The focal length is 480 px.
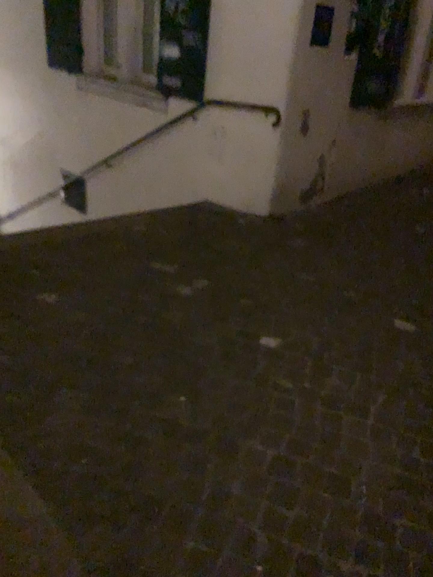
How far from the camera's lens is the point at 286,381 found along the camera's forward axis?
2100 millimetres

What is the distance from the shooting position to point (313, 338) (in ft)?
7.96

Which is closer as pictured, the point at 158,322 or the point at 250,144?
the point at 158,322

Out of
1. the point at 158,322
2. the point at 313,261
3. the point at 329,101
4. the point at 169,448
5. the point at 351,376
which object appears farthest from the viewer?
the point at 329,101

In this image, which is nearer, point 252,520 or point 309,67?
point 252,520

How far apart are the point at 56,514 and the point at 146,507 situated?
0.27 m

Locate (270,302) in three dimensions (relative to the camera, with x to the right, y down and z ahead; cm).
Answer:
(31, 11, 273)

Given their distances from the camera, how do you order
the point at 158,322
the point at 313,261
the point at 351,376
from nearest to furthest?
the point at 351,376, the point at 158,322, the point at 313,261

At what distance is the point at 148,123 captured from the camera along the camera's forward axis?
16.2 feet

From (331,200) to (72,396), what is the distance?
3.52 m

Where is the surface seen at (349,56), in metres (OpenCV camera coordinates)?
(1.15, -1.94, 4.16)

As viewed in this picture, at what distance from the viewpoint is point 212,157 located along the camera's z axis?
437 centimetres

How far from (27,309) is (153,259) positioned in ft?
3.03

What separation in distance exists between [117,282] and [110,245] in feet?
1.94

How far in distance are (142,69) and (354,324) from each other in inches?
132

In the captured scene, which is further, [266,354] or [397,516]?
[266,354]

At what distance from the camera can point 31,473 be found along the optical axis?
1571 mm

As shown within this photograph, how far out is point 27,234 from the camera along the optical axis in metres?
3.49

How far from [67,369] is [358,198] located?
12.2 feet

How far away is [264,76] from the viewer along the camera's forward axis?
12.3ft

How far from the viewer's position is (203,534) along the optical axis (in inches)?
55.6

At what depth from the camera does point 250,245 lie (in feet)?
11.5

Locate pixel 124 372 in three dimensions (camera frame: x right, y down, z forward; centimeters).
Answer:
(-39, 38, 207)
